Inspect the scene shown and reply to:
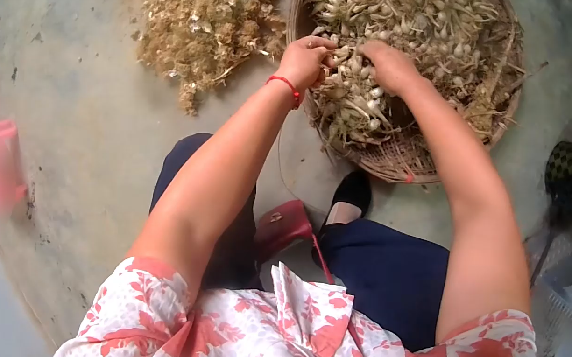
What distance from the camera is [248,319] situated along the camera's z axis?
23.7 centimetres

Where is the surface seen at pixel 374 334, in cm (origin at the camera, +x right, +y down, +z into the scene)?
(8.4, 15.5, 24.2)

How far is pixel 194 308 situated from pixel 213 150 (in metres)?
0.17

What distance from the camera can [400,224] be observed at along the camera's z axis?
2.185 ft

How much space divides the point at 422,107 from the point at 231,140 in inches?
10.46

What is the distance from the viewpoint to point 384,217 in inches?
26.24

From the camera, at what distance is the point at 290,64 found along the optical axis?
1.186 feet

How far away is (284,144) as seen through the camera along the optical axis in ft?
1.93

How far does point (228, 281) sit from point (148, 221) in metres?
0.28

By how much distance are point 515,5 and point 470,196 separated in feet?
2.25

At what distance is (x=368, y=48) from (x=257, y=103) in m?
0.26

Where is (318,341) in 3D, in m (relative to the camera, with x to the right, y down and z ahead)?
(0.026, 0.144, 0.222)

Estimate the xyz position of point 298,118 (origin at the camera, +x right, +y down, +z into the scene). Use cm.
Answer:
(2.6, -12.5, 59.1)

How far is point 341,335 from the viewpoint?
0.23 meters

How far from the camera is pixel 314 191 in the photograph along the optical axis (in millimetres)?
654

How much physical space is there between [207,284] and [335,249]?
0.823ft

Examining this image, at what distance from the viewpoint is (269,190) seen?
63.7cm

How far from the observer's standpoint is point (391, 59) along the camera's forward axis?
0.42 meters
